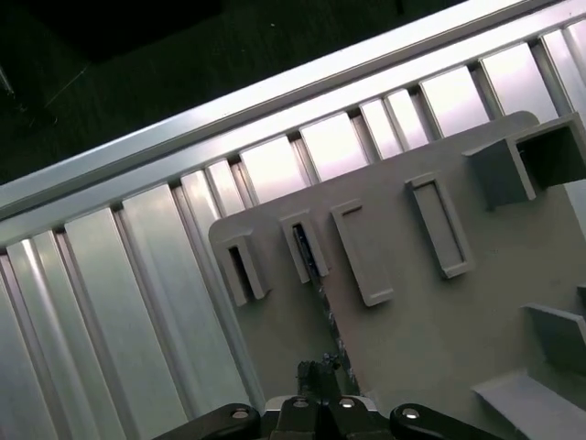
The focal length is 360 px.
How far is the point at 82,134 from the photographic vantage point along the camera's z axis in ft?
3.51

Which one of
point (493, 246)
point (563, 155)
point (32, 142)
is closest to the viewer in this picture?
point (563, 155)

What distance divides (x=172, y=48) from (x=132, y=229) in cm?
103.9

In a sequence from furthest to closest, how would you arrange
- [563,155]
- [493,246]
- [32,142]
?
[32,142]
[493,246]
[563,155]

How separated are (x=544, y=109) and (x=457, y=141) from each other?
0.197 feet

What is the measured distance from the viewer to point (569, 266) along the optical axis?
0.684 ft

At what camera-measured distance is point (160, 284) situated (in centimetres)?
22.3

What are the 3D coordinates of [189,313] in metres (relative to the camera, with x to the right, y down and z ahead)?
(-0.062, 0.054, 0.221)

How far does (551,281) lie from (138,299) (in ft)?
0.81

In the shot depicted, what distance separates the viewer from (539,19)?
22.1cm

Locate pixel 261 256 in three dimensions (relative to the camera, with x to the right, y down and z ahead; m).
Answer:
(-0.018, 0.018, 0.215)

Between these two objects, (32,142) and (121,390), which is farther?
(32,142)

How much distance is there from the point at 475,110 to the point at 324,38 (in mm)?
976

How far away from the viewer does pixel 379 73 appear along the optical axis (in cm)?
22.4

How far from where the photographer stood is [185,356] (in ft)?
0.72

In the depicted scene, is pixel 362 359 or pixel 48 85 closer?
pixel 362 359

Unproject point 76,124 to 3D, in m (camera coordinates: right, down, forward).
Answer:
(-0.643, -0.301, 1.073)

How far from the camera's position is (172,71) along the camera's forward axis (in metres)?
1.07

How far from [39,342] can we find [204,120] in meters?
0.17

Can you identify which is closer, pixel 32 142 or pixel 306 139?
pixel 306 139

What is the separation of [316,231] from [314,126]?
0.07m

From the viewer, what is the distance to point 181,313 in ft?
0.73

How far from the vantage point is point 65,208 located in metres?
0.23
